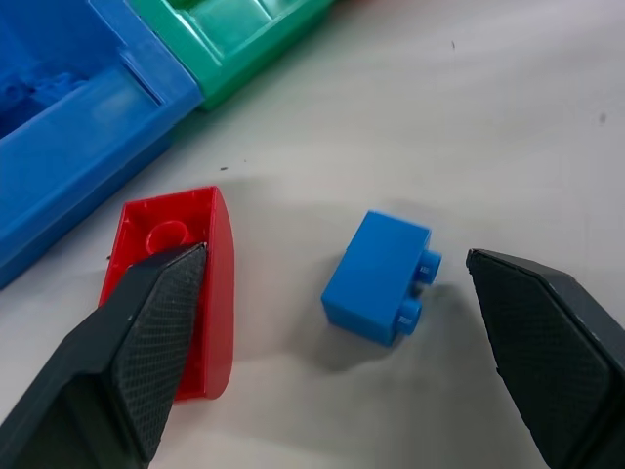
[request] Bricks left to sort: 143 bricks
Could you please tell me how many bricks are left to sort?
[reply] There are 143 bricks left to sort.
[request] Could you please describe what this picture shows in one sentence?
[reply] A gripper's two black fingers are open over a pale surface with a blue toy brick lying between them, a red toy brick beside the left finger, and blue and green containers at the upper left.
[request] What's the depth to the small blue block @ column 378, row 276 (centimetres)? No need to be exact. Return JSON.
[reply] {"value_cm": 10}
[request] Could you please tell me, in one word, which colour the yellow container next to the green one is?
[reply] Blue.
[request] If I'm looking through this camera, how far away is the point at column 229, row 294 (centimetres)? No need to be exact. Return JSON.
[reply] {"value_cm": 12}
